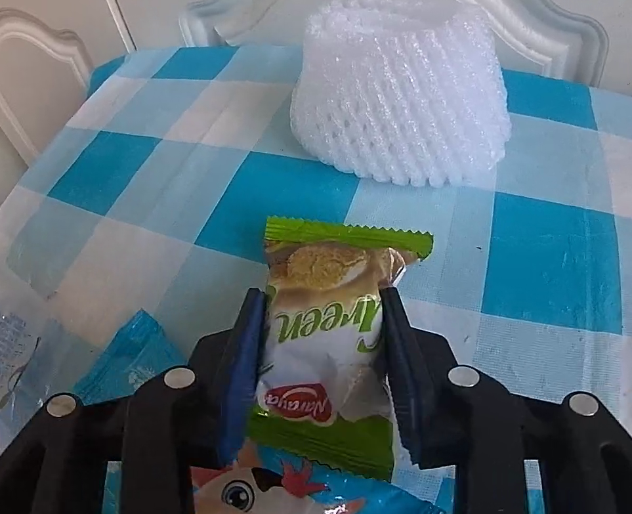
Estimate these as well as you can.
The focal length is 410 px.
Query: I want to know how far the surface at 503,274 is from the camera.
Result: Roughly 135 mm from the viewpoint.
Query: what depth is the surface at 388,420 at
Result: It's about 100 mm away.
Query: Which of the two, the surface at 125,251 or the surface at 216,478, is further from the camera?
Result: The surface at 125,251 is more distant.
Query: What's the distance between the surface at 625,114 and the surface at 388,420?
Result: Around 206 mm.
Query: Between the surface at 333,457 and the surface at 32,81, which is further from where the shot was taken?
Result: That's the surface at 32,81.
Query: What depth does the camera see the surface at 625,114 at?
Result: I'd say 168 mm.
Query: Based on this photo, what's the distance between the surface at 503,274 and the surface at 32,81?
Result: Close to 504 mm.
